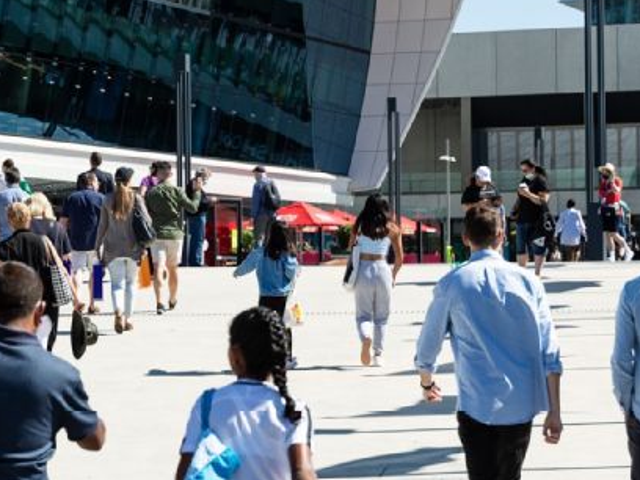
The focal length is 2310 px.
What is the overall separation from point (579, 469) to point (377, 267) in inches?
206

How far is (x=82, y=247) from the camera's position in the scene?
950 inches

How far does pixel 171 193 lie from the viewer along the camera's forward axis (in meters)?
24.6

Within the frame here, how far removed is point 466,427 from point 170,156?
60.2m

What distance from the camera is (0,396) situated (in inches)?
270

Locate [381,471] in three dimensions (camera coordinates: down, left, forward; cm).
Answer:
(142, -38, 1431)

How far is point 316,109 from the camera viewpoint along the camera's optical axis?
256ft

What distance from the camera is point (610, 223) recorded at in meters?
37.4

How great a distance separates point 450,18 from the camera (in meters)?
80.0

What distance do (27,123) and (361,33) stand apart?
20910mm

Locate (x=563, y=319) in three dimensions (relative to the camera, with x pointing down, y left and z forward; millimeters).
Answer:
(827, -2547, 24486)

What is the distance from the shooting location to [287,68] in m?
76.2

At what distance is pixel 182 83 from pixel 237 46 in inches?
954

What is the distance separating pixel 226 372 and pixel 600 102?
26684 mm

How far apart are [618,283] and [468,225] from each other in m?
19.5

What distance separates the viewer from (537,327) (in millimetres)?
10048

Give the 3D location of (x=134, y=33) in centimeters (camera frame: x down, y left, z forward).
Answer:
(-598, 539, 6672)

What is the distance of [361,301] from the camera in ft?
64.3
